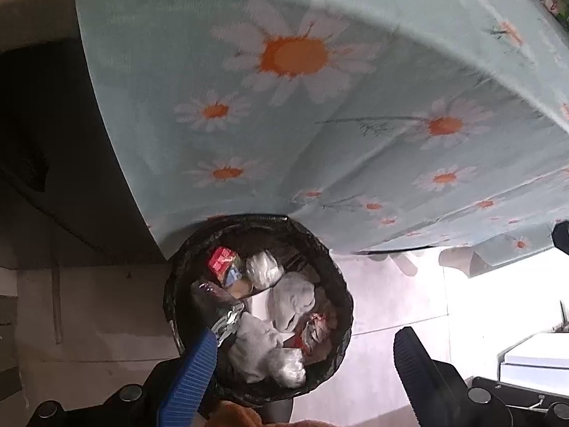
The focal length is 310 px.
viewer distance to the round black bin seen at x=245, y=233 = 41.6 cm.
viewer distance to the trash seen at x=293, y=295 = 45.6 cm.
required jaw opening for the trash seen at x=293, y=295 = 7.9 cm.
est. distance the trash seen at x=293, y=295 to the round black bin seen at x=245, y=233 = 11.6 cm.
